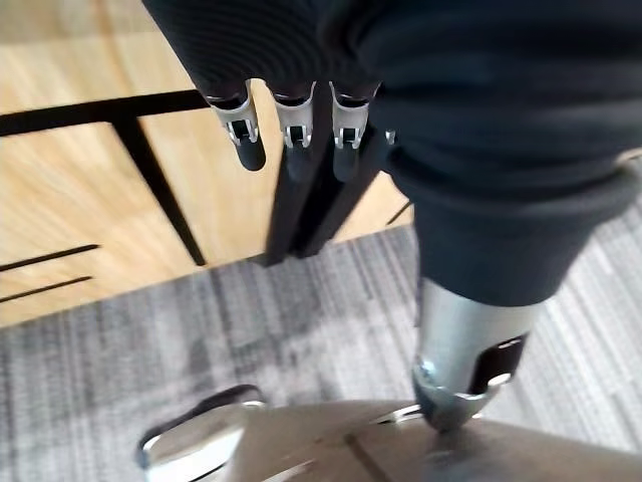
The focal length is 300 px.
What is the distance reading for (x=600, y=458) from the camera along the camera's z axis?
94mm

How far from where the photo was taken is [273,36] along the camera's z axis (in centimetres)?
6.6

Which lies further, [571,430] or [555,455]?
[571,430]

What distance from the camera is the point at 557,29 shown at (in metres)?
0.039

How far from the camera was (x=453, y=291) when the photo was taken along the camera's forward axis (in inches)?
3.29

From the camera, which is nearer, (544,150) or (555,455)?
(544,150)

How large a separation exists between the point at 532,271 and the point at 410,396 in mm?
713

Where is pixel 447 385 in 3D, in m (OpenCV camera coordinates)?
(0.040, 0.045, 0.102)

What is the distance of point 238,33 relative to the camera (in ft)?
0.215

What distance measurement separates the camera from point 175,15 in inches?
2.46

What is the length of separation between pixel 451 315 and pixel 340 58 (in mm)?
73

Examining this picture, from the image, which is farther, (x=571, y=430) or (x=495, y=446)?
(x=571, y=430)

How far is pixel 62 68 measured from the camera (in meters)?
0.190

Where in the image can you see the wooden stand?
(90, 201)

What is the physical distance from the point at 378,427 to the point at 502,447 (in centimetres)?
5.5

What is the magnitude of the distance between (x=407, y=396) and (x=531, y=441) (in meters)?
0.643

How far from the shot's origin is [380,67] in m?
0.057

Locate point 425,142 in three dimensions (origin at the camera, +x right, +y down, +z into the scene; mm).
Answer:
(20, -22, 62)
